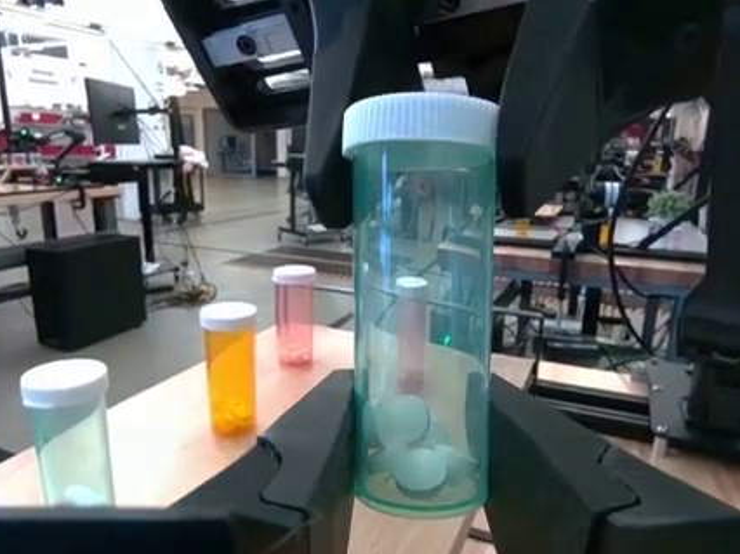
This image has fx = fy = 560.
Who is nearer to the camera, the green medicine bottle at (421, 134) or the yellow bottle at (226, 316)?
green medicine bottle

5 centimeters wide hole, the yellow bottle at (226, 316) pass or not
yes

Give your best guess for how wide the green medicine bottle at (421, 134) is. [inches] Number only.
0.9

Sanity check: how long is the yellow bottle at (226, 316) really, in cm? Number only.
6.4

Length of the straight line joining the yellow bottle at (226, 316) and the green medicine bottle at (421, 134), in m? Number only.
0.192

